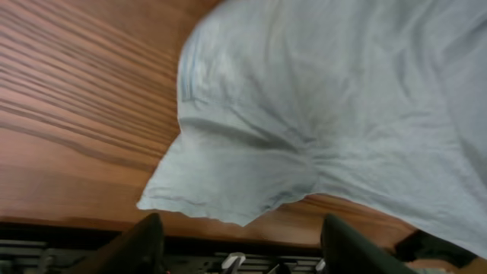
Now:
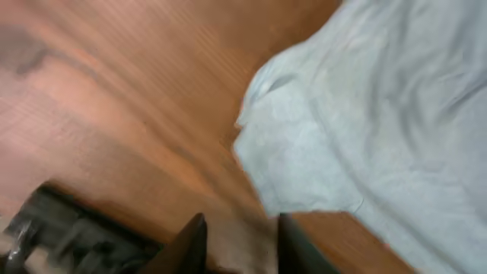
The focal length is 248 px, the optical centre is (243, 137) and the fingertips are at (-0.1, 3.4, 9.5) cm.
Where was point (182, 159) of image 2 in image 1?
[128, 169]
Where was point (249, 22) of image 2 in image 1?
out of view
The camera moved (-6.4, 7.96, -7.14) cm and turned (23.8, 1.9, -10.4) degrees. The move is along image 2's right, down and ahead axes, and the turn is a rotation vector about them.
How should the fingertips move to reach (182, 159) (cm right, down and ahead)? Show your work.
Same point in image 1: (128, 169)
Lens distortion: small
With the camera's turn undone = (128, 169) rotated by (-23.8, -1.9, 10.4) degrees = (86, 260)
Shift in y = 260 − 159 = 101 px
Pixels from centre = 260 − 137 = 123 px
Depth = (focal length × move down − pixels from centre × move ahead) ÷ shift = (248 × 7.96 − 123 × (-7.14)) ÷ 101 = (1974.08 − (-878.22)) ÷ 101 = 2852.3 ÷ 101 = 28.2 cm
Right of the camera = (x − centre x) × depth ÷ focal length = (182 − 243) × 28.2 ÷ 248 = -6.9 cm
Down from the camera = (y − centre y) × depth ÷ focal length = (159 − 137) × 28.2 ÷ 248 = 2.5 cm
From the fingertips = (right, down, depth) − fingertips = (-6.9, 2.5, 28.2) − (-0.1, 3.4, 9.5) = (-6.8, -0.9, 18.7) cm
Between the fingers? no
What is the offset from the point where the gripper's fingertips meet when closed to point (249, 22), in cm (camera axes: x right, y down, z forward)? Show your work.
Same point in image 1: out of view, so can't triangulate
Estimated depth ≈ 25.5 cm
Right of the camera ≈ 0.6 cm
Down from the camera ≈ -12.0 cm
From the fingertips = (right, down, depth) − fingertips = (0.6, -12.0, 25.5) − (-0.1, 3.4, 9.5) = (0.7, -15.4, 16.0) cm
Between the fingers? no
